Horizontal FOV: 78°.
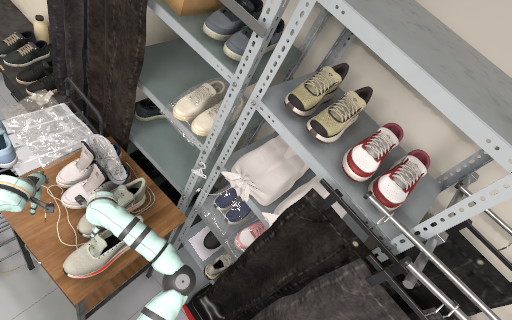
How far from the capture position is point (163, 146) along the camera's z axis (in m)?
1.603

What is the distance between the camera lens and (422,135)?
1.141 meters

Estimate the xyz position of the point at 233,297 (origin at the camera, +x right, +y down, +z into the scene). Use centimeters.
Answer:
(-10.2, 62.4, 143.3)

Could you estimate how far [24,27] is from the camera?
2246mm

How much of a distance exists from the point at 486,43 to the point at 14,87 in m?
2.437

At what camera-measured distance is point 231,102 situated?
3.394ft

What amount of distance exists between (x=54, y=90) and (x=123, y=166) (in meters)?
1.091

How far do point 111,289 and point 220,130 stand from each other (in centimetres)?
108.8

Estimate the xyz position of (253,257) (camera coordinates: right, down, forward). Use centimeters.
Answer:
(-0.9, 35.0, 113.4)

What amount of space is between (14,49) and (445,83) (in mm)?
2471

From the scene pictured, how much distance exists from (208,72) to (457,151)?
42.75 inches

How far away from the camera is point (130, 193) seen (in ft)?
4.079

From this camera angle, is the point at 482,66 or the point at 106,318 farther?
the point at 106,318

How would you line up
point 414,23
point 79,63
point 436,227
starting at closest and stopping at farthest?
point 436,227, point 414,23, point 79,63

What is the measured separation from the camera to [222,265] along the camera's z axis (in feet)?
5.601

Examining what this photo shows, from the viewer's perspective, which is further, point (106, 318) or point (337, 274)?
point (106, 318)

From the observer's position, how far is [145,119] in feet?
5.362

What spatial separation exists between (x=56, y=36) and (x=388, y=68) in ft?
5.051

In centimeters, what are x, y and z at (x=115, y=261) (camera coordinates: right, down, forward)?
(-53.3, 38.5, 119.8)

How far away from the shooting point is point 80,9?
55.61 inches

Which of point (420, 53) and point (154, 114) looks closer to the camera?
point (420, 53)

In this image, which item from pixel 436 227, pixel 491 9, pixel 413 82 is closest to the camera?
pixel 413 82

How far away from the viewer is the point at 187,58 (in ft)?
4.952
